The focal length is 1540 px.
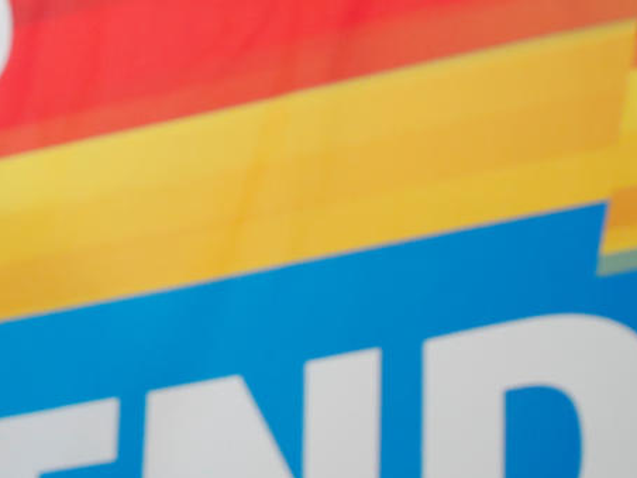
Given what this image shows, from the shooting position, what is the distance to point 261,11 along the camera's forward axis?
2.73 m

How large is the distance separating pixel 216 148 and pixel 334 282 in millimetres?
312

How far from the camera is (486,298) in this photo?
2666mm

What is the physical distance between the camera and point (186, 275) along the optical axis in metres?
2.67

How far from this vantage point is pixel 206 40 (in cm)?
273

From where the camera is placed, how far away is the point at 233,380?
2656 millimetres

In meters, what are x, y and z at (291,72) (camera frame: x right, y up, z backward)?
(-0.05, 0.29, -2.71)

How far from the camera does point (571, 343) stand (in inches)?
104

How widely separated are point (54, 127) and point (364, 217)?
0.57 m

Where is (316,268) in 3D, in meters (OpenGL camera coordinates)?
(0.00, -0.05, -2.68)

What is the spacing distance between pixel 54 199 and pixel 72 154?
0.09 metres

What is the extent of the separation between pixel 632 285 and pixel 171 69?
34.4 inches

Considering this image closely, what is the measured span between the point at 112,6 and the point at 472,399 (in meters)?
0.94

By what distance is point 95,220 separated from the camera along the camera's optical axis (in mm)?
2701

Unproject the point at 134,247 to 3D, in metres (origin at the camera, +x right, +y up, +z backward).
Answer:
(-0.32, -0.01, -2.69)

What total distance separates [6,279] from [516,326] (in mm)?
888

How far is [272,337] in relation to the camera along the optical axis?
2.66 meters

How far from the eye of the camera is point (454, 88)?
2706mm
